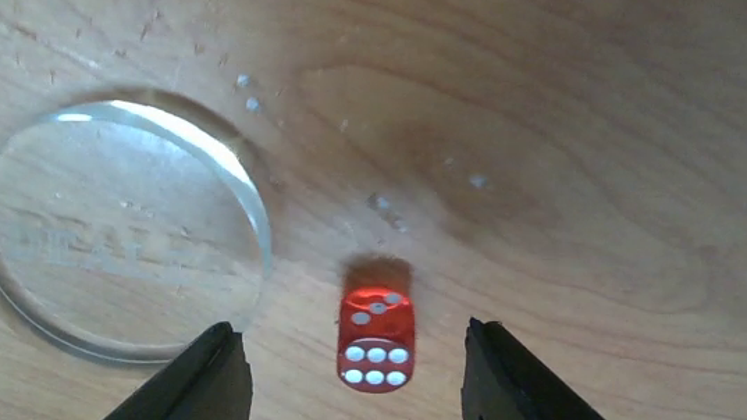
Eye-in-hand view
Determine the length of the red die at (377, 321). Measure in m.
0.021
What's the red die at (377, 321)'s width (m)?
0.015
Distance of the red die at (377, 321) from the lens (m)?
0.112
